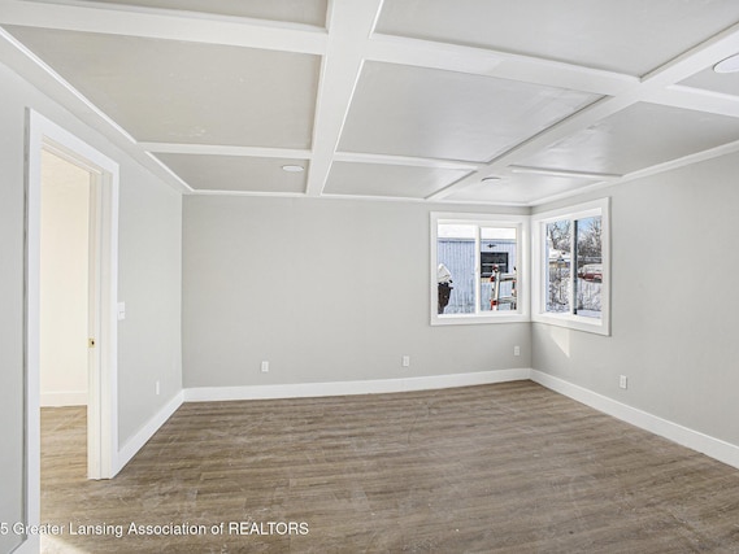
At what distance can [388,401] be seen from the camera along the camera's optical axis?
15.0 feet

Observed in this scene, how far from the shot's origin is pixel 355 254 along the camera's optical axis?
4.94 meters

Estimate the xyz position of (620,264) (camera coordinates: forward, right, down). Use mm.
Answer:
(3942, 2517, -130)

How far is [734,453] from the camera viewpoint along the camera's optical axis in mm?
2923

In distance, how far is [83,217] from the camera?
461cm

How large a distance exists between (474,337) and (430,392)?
93 centimetres

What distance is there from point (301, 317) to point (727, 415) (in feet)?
13.3

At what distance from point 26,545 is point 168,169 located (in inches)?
108

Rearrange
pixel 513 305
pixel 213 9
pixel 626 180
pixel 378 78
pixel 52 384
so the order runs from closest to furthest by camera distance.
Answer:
pixel 213 9 < pixel 378 78 < pixel 626 180 < pixel 52 384 < pixel 513 305

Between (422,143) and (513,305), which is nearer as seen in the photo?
(422,143)

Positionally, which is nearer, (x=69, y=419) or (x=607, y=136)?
(x=607, y=136)

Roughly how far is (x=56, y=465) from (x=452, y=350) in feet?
13.1

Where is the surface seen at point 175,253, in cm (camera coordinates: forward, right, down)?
(443, -207, -25)

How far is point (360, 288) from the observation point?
495 centimetres

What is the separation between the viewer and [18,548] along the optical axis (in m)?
1.96

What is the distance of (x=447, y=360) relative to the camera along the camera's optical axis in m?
5.14

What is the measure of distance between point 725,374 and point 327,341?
375cm

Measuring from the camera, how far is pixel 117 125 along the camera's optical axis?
2.54 meters

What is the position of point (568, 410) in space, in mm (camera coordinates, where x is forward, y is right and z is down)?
(4176, 2102, 1413)

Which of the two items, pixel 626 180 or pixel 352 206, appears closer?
pixel 626 180

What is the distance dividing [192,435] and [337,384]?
168 centimetres

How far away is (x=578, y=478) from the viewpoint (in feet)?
9.15

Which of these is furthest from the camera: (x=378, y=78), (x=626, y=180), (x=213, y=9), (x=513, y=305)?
(x=513, y=305)
